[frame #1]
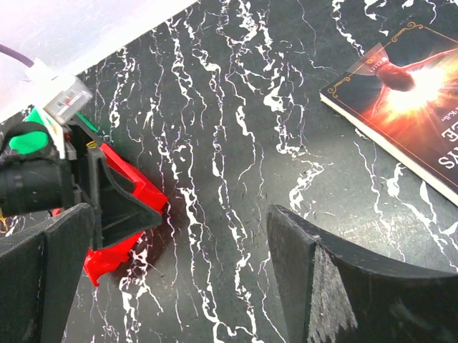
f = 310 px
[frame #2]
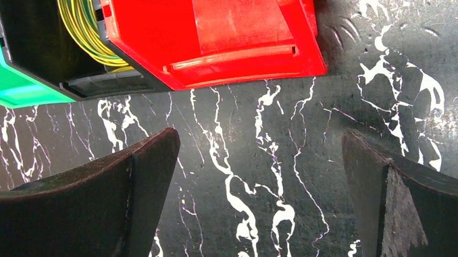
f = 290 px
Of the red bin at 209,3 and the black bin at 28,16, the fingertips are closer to the red bin.
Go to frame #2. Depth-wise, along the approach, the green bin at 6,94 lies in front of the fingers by 11.8 cm.
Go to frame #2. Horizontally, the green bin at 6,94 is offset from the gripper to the left.
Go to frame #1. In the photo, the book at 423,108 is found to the right of the gripper.
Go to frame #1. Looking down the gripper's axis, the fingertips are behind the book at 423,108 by 19.0 cm.
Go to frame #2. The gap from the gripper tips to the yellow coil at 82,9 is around 23.3 cm.
